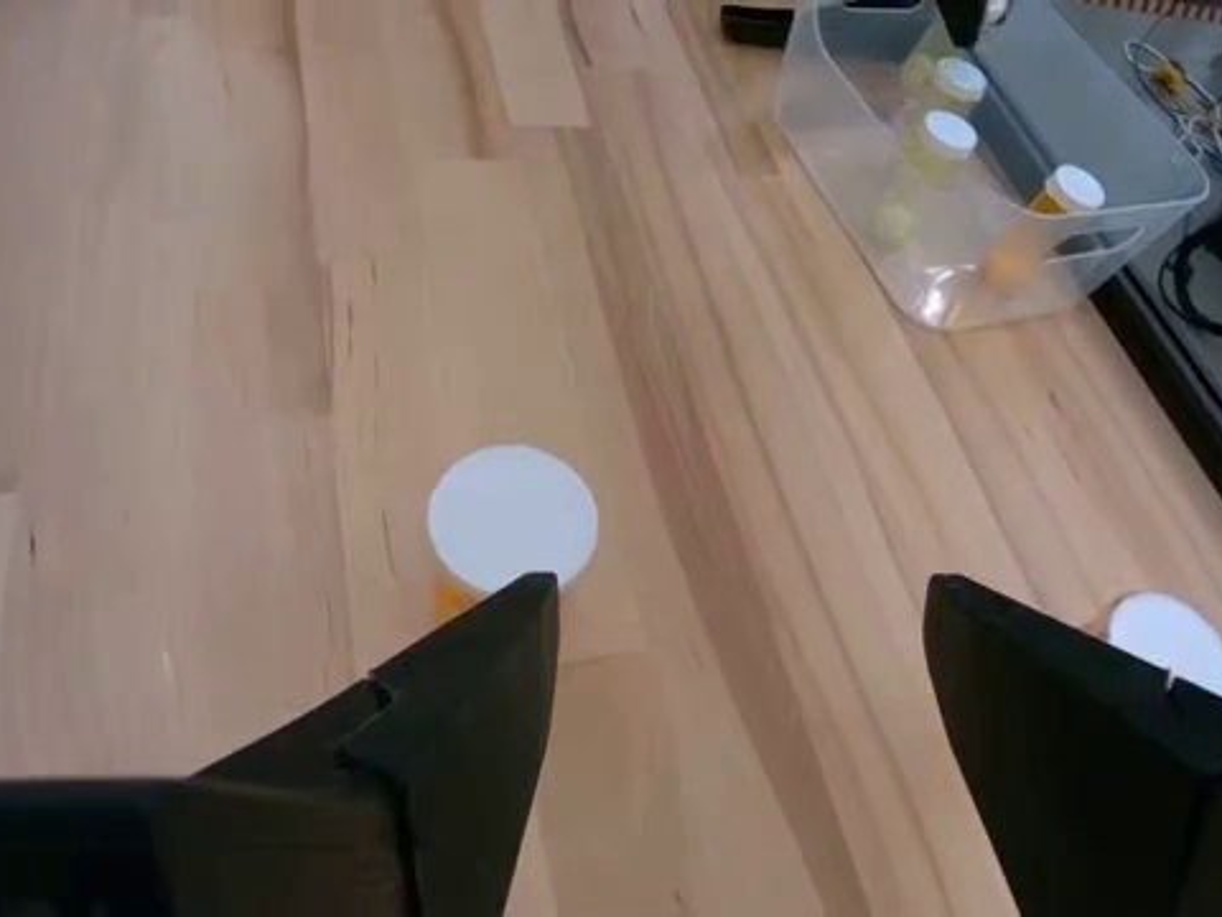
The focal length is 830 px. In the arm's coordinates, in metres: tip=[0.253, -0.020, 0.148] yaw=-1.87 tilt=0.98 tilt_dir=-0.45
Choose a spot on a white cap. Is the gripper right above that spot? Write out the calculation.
White cap: pixel (512, 520)
Spot straight below the gripper: (582, 838)
Gap right in the image ~ -0.032 m
Gap up in the image ~ 0.064 m
Image right, in the arm's axes = (cos(yaw), sin(yaw)) = (cos(-1.87), sin(-1.87)) = (-0.295, -0.956)
Image up, in the arm's axes = (-sin(yaw), cos(yaw)) = (0.956, -0.295)
Move = gap right * image right + gap up * image up = -0.032 * (-0.295, -0.956) + 0.064 * (0.956, -0.295) = (0.071, 0.012) m
Goal = tip + move = (0.253, -0.020) + (0.071, 0.012) = (0.324, -0.008) m
Length of the move = sqrt(0.071**2 + 0.012**2) = 0.072 m
Lined up (within 0.02 m)? 0.072 >= 0.02, so no
